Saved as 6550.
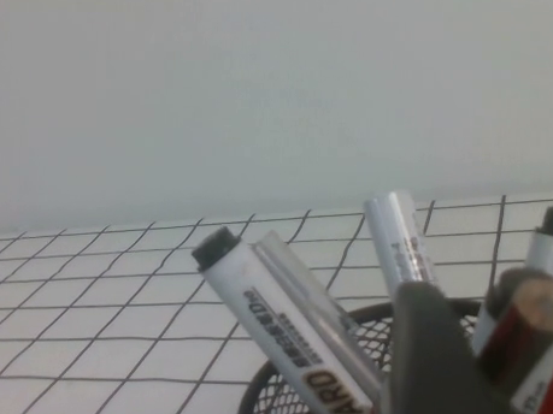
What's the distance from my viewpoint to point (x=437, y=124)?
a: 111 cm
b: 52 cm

b

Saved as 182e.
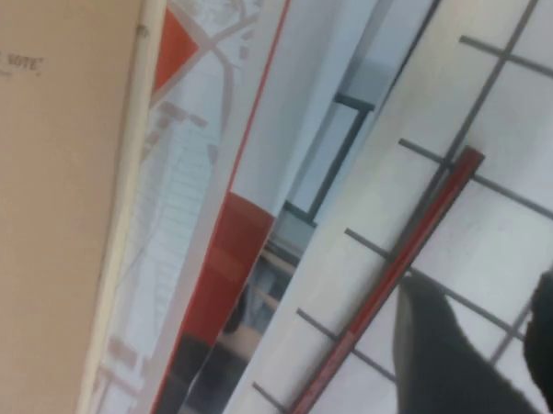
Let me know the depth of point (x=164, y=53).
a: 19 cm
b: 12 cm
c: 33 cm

a

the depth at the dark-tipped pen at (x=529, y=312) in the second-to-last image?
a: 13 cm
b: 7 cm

a

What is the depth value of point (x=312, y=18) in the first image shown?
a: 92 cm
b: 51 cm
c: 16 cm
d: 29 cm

b

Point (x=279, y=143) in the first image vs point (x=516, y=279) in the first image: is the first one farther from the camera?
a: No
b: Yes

b

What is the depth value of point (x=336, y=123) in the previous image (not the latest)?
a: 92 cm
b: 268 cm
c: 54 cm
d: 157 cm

c

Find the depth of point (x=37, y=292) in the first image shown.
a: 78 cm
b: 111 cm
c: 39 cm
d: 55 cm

d

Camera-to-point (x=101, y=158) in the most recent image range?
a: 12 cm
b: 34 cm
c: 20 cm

c

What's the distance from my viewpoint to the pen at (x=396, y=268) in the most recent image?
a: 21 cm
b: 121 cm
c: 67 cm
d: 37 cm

a

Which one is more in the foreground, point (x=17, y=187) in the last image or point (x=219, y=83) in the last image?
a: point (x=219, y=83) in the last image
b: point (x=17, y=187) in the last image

a

